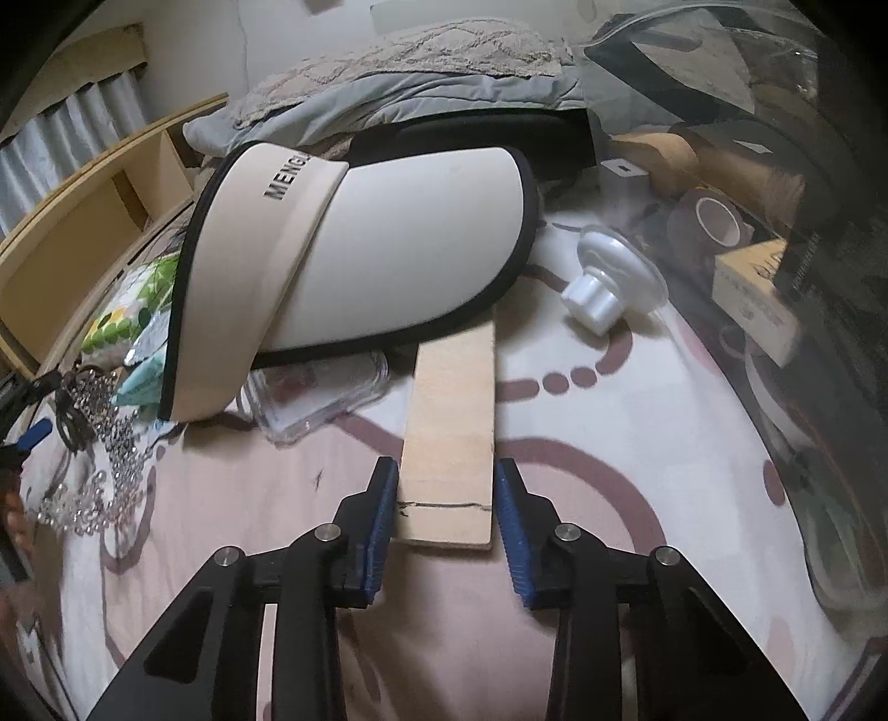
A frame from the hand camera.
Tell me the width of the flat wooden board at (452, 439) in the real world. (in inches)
1.3in.
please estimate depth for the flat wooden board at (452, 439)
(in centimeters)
12.2cm.
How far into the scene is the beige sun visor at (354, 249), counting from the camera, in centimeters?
13.9cm.
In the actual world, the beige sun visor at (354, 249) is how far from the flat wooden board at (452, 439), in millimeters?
91mm.
